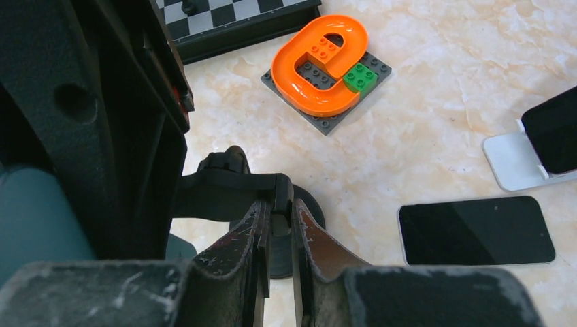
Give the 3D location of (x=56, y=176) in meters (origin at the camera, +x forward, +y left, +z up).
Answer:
(0.074, 0.059, -0.003)

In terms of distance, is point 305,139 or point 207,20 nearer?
point 305,139

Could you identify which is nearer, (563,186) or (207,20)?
(563,186)

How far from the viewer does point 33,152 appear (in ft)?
0.233

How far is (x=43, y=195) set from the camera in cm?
6.8

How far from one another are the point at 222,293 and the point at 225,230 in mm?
333

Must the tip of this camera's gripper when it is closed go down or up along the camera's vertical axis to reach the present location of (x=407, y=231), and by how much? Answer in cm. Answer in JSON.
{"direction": "down", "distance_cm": 5.3}

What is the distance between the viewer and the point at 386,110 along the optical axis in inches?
15.07

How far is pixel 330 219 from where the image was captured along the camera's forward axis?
35.0 cm

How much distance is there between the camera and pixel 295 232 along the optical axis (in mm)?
106

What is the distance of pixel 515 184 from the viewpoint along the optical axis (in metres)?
0.324

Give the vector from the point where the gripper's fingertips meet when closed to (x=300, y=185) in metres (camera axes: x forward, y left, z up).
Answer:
(0.219, -0.018, -0.005)

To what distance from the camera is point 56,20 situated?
60 mm

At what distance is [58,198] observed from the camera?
7.3 centimetres

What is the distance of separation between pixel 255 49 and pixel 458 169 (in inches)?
12.83

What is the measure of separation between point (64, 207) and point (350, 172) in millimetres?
319

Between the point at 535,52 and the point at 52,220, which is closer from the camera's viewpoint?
the point at 52,220

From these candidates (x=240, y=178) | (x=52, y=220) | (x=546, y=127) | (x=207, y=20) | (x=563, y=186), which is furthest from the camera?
(x=207, y=20)

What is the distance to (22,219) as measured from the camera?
0.062 metres

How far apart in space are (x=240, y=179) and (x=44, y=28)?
0.094m

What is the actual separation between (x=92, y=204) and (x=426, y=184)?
34.3 centimetres

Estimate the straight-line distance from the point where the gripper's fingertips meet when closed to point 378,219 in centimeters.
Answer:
22.5

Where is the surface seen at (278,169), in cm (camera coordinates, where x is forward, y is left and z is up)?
(38.0, 1.3, -0.5)

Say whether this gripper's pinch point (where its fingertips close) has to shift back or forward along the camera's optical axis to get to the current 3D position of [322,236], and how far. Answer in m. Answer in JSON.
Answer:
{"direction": "back", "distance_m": 0.053}

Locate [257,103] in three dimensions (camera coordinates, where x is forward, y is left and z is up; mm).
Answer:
(416, 44, 88)

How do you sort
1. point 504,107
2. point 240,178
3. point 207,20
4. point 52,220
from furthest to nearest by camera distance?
point 207,20
point 504,107
point 240,178
point 52,220
